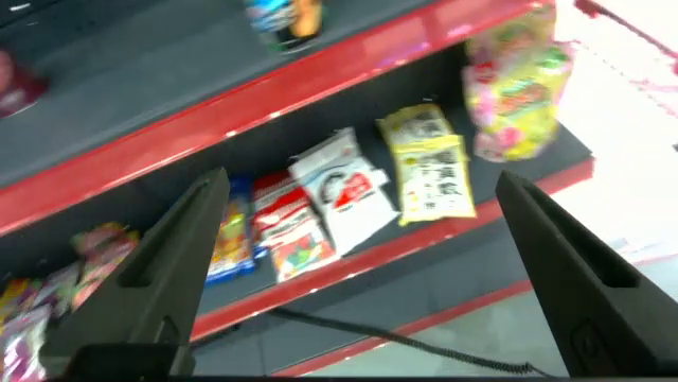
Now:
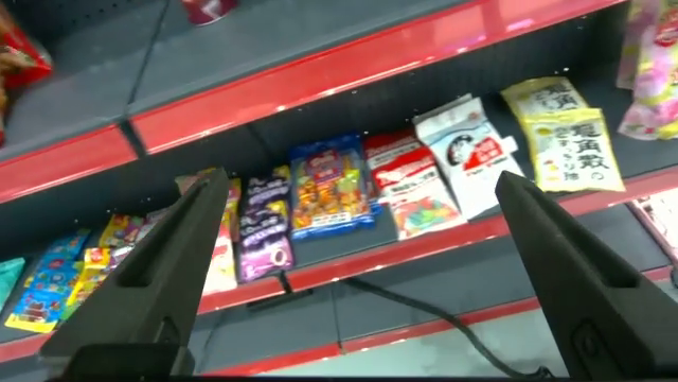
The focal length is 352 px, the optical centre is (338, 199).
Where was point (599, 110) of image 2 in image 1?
[458, 137]
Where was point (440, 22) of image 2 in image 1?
[188, 119]
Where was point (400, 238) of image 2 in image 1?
[279, 280]
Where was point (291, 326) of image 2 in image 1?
[219, 364]
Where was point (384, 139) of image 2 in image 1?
[269, 180]
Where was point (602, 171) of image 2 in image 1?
[456, 198]
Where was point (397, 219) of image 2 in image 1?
[276, 261]
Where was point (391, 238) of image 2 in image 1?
[271, 281]
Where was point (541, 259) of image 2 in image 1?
on the gripper
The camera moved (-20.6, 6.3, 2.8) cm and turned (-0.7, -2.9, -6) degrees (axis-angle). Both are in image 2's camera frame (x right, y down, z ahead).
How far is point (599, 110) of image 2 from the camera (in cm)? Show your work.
Same point in image 1: (458, 137)
Lens distortion: small
Corrected for the turn = (458, 137) rotated by (0.7, 2.9, 6) degrees = (485, 145)
Shift in x = 485 - 599 = -114 px
Pixels from centre = 485 - 338 = 147 px
Depth = (focal length * move right - pixels from centre * move ahead) / shift = (352 * (-20.6) - 147 * 2.8) / (-114) = (-7251.2 - 411.6) / (-114) = -7662.8 / (-114) = 67.2 cm
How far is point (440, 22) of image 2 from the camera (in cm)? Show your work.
Same point in image 1: (188, 119)
Lens distortion: small
Corrected for the turn = (188, 119) rotated by (0.7, 2.9, 6) degrees = (217, 102)
Shift in x = 217 - 440 = -223 px
Pixels from centre = 217 - 338 = -121 px
Depth = (focal length * move right - pixels from centre * move ahead) / shift = (352 * (-20.6) - (-121) * 2.8) / (-223) = (-7251.2 - (-338.8)) / (-223) = -6912.4 / (-223) = 31.0 cm
